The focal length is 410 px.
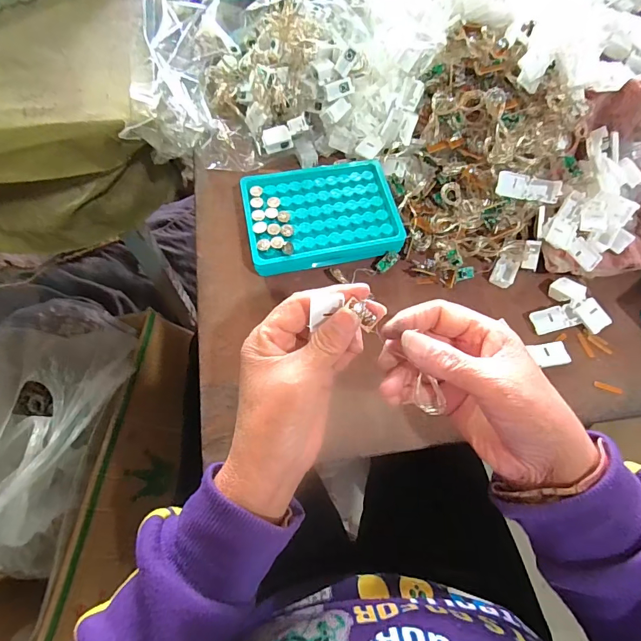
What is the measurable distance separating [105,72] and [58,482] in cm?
44.2

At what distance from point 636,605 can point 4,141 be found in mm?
581

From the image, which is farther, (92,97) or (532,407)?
(92,97)

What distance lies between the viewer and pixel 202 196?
0.397m

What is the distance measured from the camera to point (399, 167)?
39.8cm

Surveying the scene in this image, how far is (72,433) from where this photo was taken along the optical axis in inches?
15.93

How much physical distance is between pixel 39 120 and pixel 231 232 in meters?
0.204

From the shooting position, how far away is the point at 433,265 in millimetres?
367

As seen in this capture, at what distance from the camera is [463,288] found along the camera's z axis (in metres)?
0.366

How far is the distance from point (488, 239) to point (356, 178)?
0.132 m

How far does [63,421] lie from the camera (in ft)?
1.340

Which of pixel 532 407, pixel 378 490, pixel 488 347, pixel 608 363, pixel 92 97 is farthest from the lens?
pixel 378 490

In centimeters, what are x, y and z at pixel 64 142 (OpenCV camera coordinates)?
(-24.2, -16.8, 38.4)

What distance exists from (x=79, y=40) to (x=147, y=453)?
496mm

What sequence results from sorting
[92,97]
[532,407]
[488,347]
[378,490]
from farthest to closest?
[378,490]
[92,97]
[488,347]
[532,407]

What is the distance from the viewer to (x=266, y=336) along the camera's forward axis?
242 millimetres

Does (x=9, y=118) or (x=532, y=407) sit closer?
(x=532, y=407)

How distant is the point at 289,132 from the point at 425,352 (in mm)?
272

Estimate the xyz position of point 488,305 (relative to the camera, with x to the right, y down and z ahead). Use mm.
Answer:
(150, -14, 363)

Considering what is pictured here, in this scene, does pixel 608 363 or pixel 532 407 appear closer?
pixel 532 407

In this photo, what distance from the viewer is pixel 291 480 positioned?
246 millimetres

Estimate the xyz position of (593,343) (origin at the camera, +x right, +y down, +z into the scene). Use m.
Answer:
(0.233, 0.020, 0.349)

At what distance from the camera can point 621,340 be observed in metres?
0.350
